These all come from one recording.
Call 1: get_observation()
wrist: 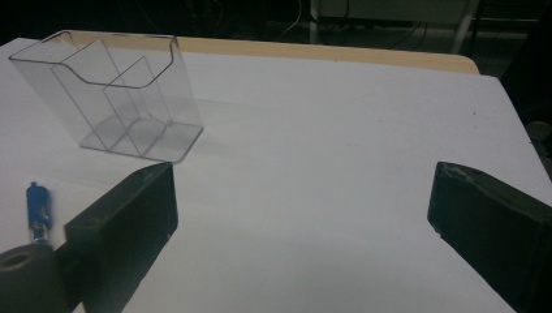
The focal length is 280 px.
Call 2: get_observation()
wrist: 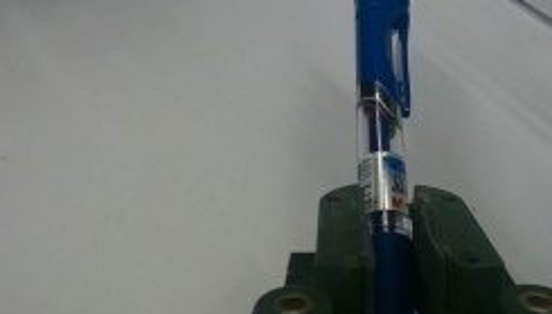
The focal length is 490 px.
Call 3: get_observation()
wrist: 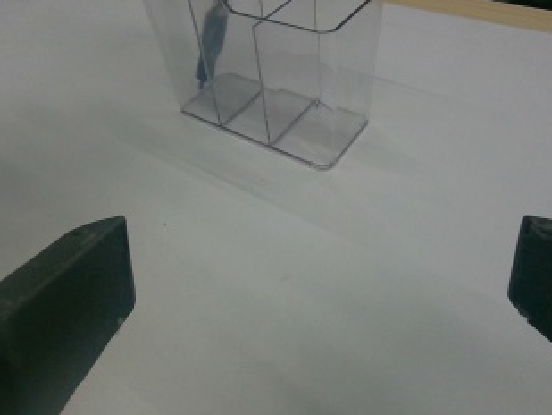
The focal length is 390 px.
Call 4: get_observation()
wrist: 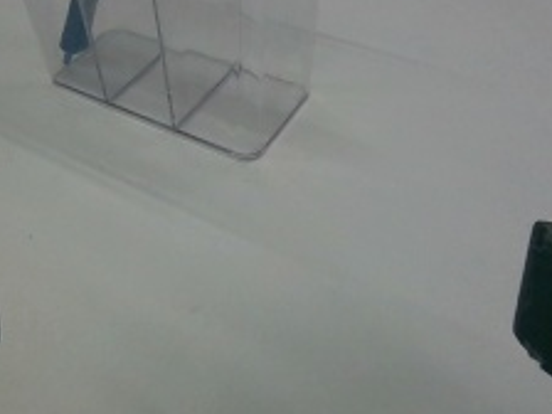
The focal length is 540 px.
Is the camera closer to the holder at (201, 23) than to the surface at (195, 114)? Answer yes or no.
yes
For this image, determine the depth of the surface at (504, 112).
approx. 26.4cm
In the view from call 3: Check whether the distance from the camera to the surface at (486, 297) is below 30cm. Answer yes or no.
yes
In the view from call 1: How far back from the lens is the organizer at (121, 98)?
approx. 22.8cm
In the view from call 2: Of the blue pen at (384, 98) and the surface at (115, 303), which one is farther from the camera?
the surface at (115, 303)
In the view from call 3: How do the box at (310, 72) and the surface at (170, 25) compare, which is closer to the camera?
the box at (310, 72)
